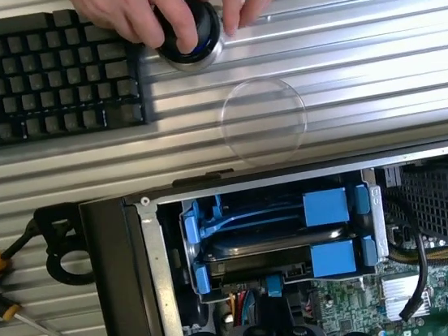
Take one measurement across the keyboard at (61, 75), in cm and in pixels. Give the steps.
Real size ≈ 12.1 cm
Edges: (54, 12), (69, 134)
Size in the image = √((69 - 54)² + (134 - 12)²) = 123 px
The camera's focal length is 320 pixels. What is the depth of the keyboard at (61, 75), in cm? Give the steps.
Distance from the camera = focal length × real size / size in the image = 320 × 12.1 / 123 = 31.5 cm
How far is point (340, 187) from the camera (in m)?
0.196
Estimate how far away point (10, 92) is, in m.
0.323
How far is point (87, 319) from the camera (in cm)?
37.4
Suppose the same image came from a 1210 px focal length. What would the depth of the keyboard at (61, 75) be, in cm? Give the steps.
Distance from the camera = focal length × real size / size in the image = 1210 × 12.1 / 123 = 119.0 cm
